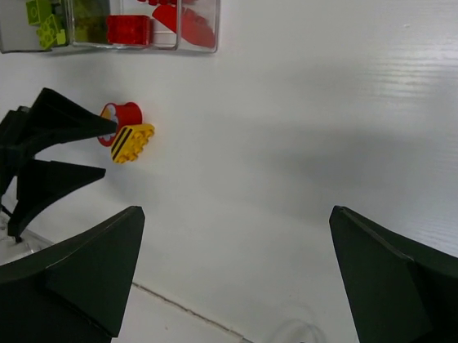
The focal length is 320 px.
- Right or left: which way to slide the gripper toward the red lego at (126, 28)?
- Left
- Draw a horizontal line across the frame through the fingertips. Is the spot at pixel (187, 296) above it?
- No
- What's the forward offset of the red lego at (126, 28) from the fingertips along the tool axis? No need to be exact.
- 27 cm
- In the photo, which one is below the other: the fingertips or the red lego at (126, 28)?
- The fingertips
